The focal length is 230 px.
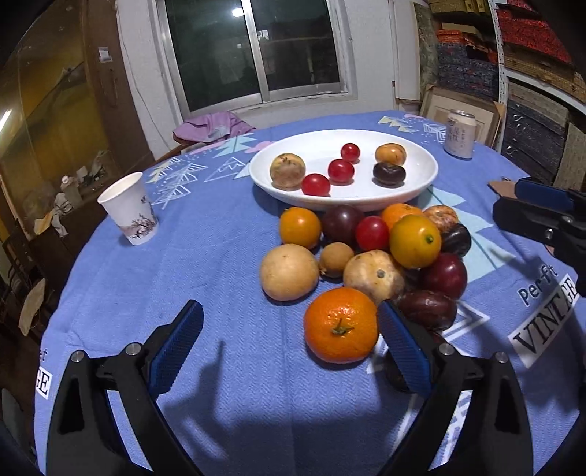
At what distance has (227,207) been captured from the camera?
0.29 meters

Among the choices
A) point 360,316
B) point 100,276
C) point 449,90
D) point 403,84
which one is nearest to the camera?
point 360,316

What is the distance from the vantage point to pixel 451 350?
6.1 cm

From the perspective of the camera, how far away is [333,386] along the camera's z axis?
0.382 feet

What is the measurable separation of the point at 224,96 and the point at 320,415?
1.61m

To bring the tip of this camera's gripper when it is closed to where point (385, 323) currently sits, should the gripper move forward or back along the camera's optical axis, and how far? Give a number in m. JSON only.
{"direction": "back", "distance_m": 0.029}

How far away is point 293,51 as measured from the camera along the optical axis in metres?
1.08

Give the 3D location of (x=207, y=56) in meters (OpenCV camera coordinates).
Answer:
(-0.531, -1.192, 1.014)

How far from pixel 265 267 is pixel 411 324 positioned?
0.365ft

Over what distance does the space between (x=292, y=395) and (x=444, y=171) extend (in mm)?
365

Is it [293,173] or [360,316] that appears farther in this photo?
[293,173]

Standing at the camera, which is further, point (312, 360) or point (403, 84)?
point (403, 84)

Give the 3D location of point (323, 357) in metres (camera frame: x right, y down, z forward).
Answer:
(0.020, 0.066, 0.116)

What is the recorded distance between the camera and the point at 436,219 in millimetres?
173

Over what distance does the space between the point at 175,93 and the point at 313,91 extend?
91.6cm

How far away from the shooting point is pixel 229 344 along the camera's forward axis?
14.8 cm

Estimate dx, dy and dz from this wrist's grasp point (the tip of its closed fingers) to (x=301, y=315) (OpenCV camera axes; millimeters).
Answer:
(9, 19, 29)

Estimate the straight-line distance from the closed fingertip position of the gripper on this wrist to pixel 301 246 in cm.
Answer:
5.4

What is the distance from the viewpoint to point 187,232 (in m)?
0.26

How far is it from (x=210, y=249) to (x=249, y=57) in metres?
1.46

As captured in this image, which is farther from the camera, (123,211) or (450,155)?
(450,155)

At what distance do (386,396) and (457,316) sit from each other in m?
0.08

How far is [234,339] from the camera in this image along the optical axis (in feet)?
0.49

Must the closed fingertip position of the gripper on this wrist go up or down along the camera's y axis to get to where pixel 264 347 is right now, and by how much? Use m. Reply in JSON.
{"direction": "down", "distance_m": 0.038}

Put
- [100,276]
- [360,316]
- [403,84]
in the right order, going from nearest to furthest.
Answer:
[360,316], [100,276], [403,84]

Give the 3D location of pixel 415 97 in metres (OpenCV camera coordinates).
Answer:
(0.900, -1.036, 1.184)

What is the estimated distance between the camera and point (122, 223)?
0.24 meters
